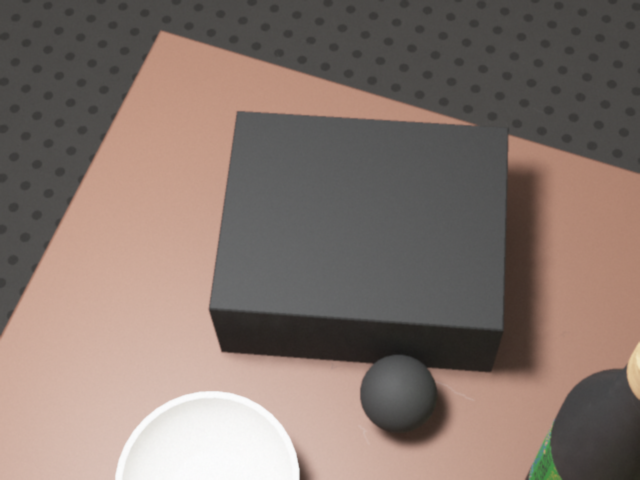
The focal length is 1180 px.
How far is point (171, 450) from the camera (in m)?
0.65
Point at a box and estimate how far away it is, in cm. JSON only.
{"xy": [363, 241], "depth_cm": 64.1}
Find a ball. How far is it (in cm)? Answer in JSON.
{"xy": [398, 394], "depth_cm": 62.9}
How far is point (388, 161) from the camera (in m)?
0.66
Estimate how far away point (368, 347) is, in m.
0.66
